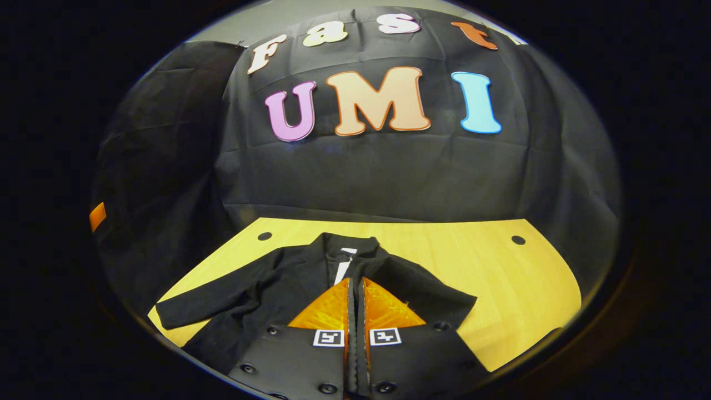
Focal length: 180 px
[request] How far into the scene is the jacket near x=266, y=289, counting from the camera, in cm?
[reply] 33.9cm
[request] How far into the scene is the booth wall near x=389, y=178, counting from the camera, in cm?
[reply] 67.0cm
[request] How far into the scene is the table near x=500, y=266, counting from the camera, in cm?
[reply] 31.0cm
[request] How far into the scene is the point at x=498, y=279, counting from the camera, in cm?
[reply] 27.9cm
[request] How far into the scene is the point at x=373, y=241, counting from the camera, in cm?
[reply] 47.2cm
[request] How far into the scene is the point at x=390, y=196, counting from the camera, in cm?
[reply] 70.2cm
